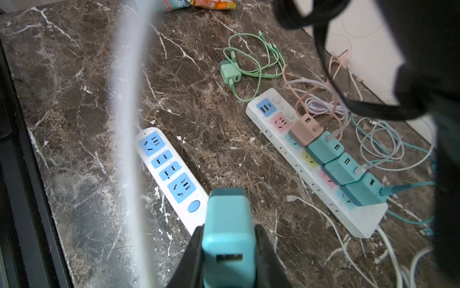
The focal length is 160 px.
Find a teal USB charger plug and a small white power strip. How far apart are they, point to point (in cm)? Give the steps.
Teal USB charger plug: at (229, 242), depth ~ 7.3 cm
Small white power strip: at (270, 112), depth ~ 33.1 cm
Gap in the image plane ~ 13.0 cm
Depth gap = 33.1 - 7.3 = 25.8 cm
Straight-line distance = sqrt(gap in the image plane**2 + depth gap**2) = sqrt(13.0**2 + 25.8**2) = 28.9 cm
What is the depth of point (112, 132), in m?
0.307
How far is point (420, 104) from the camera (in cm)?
7.0
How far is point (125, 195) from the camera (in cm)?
26.8
